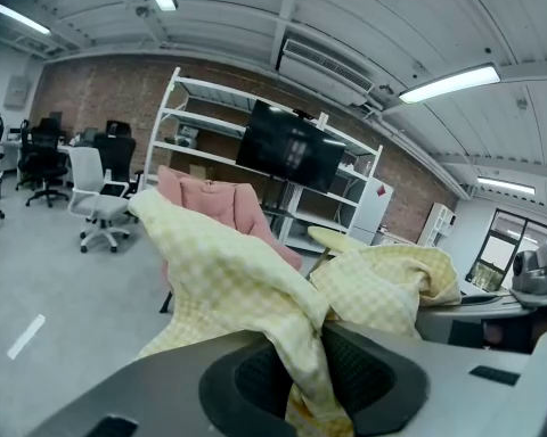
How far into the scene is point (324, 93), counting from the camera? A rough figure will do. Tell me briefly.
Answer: The camera's distance to point (324, 93) comes out to 2.4 meters.
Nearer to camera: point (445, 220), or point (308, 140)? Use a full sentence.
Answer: The nearer to the camera, of point (445, 220) and point (308, 140), is point (308, 140).
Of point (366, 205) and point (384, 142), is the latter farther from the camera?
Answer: yes
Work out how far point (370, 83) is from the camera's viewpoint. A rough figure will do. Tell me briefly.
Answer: The camera's distance to point (370, 83) comes out to 1.8 meters.
